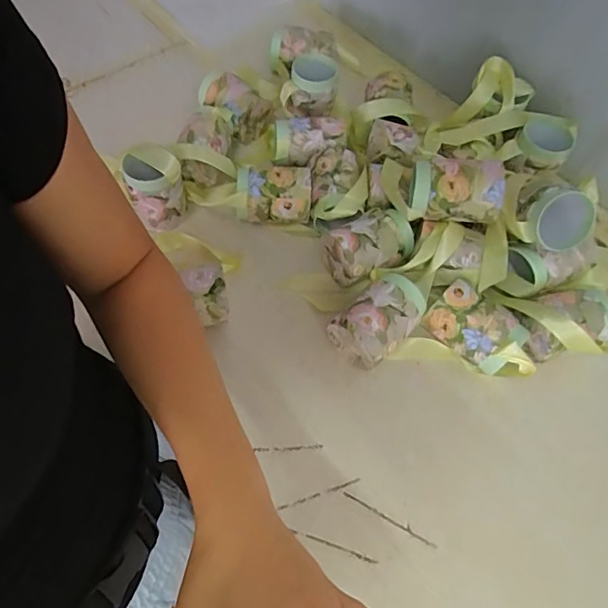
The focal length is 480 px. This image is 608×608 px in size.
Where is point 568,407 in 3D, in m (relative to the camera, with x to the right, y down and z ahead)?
(0.298, 0.117, 0.564)

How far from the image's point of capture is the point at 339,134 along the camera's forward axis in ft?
2.153

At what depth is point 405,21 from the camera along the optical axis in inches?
31.01

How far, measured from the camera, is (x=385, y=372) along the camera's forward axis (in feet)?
1.857

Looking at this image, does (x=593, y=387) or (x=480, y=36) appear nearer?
(x=593, y=387)

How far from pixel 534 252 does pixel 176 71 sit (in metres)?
0.632

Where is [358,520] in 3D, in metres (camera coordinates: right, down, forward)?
(0.054, 0.220, 0.496)

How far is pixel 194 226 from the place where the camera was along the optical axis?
642 mm

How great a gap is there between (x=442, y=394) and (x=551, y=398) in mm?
123

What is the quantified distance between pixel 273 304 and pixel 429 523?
29.3cm

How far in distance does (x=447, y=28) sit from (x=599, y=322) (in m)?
0.486

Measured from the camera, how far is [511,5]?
612 millimetres

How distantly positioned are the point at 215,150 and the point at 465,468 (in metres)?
0.491

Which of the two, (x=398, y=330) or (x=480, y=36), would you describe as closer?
(x=398, y=330)

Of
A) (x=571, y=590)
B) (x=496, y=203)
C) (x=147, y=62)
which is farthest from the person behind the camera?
(x=147, y=62)

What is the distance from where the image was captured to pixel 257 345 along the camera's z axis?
0.568 meters

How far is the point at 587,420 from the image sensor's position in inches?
22.15

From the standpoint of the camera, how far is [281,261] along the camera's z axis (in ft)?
2.091

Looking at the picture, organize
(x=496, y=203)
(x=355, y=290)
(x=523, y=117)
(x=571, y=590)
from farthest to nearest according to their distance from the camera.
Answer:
(x=523, y=117) → (x=355, y=290) → (x=496, y=203) → (x=571, y=590)

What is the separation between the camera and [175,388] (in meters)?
0.295

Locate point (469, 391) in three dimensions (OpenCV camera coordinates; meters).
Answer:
(0.190, 0.100, 0.566)

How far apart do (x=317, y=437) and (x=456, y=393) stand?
0.170m

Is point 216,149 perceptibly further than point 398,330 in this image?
Yes
